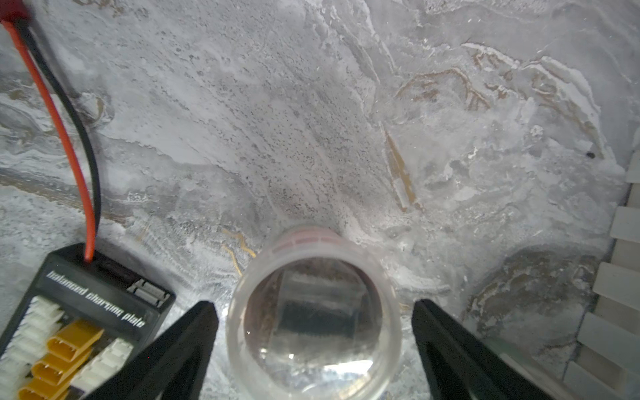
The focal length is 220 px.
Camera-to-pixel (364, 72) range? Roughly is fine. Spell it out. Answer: Fourteen centimetres.
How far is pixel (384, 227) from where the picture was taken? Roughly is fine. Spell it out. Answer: Fifteen centimetres.
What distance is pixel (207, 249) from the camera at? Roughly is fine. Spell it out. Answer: Fourteen centimetres.
